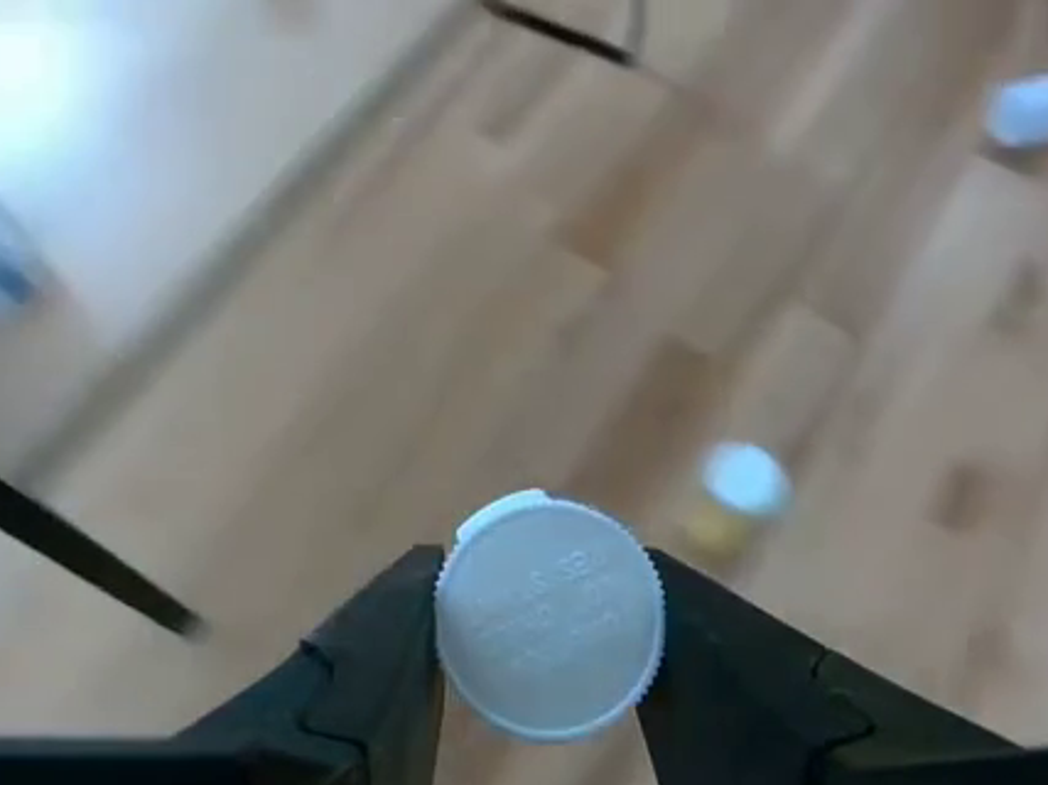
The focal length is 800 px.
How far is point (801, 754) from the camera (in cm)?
6.2
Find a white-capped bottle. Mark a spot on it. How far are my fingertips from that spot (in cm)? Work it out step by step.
Where the fingertips would meet: at (549, 587), depth ≈ 11.0 cm
White-capped bottle: at (548, 616), depth ≈ 8.9 cm
Ahead = object depth − fingertip depth = 8.9 − 11.0 = -2.1 cm
Right of the fingertips ≈ -0.2 cm
Down from the fingertips ≈ 0.0 cm
Total distance = √(ahead² + right² + down²) = √((-2.1)² + (-0.2)² + 0.0²) = 2.1 cm
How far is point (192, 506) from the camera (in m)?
0.37
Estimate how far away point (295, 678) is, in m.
0.07
